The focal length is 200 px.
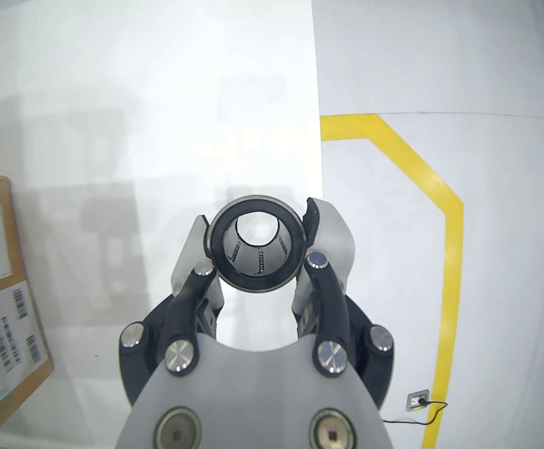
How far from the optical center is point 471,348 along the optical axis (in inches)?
35.18

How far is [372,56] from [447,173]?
0.571 metres

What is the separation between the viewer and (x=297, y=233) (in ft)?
0.340

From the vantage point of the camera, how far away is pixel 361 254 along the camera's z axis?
821mm

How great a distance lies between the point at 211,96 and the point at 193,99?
17mm

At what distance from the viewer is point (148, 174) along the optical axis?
7.87 inches

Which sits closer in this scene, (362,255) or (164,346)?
(164,346)

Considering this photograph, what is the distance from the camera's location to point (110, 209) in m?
0.203

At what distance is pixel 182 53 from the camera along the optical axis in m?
0.186

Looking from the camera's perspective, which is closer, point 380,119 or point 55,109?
point 55,109

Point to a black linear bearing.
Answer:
[256,255]

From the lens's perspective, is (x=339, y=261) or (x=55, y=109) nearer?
(x=339, y=261)

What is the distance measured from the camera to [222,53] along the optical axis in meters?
0.188

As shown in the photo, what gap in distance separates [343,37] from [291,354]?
3.401 feet

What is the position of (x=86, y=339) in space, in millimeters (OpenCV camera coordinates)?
(-203, 143, 219)

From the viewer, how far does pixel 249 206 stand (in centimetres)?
10.3

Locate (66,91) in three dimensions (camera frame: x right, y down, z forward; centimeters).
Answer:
(-19.5, -12.3, 18.5)

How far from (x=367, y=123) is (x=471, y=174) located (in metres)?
0.539
